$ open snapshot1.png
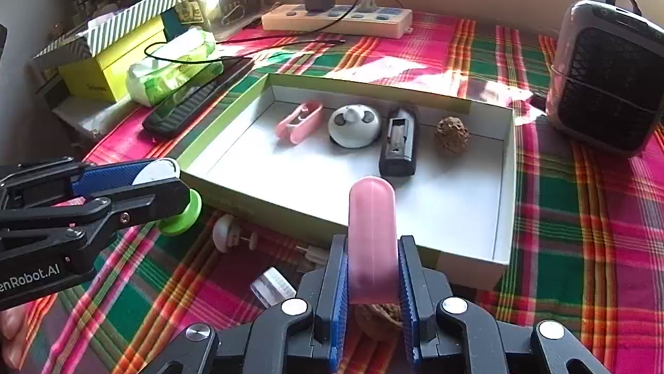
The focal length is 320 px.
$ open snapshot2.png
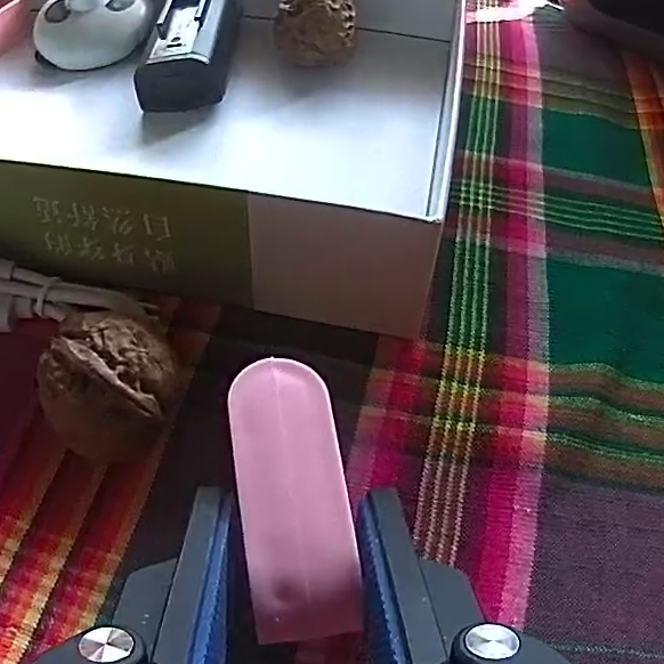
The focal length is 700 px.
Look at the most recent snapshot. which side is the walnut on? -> left
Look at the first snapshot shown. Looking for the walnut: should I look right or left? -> right
